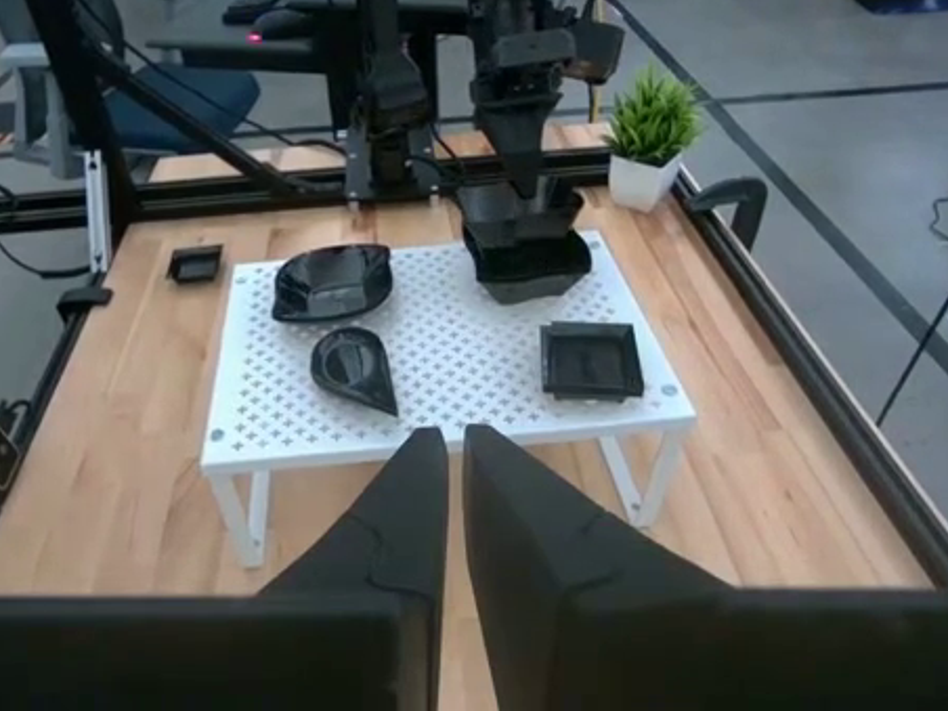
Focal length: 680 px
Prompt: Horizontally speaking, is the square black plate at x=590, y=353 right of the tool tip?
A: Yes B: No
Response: A

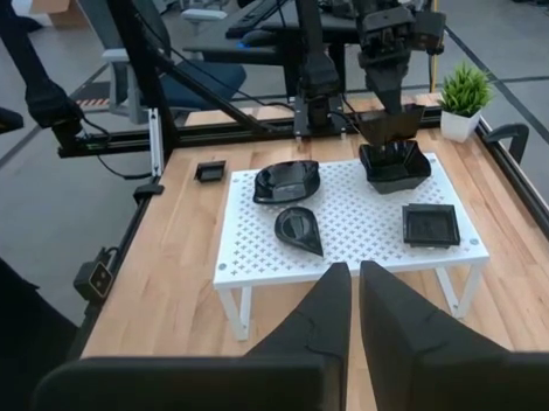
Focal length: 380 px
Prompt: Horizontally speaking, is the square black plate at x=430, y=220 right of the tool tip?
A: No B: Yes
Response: B

